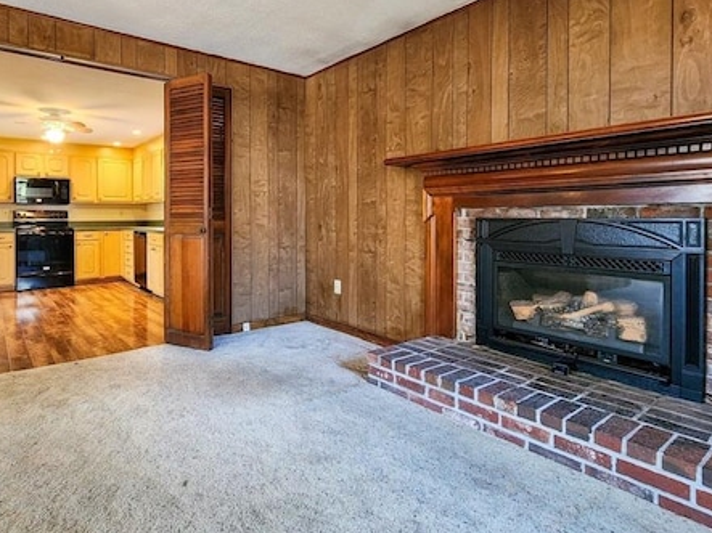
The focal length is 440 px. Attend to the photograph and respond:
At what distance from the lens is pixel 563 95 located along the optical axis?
252 centimetres

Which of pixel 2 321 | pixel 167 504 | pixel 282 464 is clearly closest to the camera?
pixel 167 504

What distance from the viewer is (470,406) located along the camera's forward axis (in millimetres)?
2254

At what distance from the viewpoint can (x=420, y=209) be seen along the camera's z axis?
128 inches

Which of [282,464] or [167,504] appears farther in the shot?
[282,464]

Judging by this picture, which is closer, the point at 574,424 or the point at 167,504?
the point at 167,504

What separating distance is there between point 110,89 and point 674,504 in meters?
4.84

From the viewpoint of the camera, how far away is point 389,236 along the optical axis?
349cm

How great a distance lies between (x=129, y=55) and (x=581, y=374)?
3593mm

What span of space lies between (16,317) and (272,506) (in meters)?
4.26

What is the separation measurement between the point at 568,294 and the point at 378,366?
112cm

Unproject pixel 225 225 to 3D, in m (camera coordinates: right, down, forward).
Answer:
(-1.15, -0.36, 3.71)

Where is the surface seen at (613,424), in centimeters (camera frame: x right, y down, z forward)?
(98, 61, 193)

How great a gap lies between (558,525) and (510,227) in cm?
158

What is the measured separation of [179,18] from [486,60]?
2054mm

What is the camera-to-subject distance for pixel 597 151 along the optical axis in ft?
7.50

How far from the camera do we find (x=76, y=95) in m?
4.08

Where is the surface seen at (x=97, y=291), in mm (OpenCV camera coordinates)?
(-3746, 357, 5931)

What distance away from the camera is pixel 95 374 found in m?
2.70

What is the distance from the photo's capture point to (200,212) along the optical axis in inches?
126

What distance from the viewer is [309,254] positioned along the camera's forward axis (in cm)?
424

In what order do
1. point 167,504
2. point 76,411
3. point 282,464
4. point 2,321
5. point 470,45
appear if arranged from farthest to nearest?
point 2,321 → point 470,45 → point 76,411 → point 282,464 → point 167,504
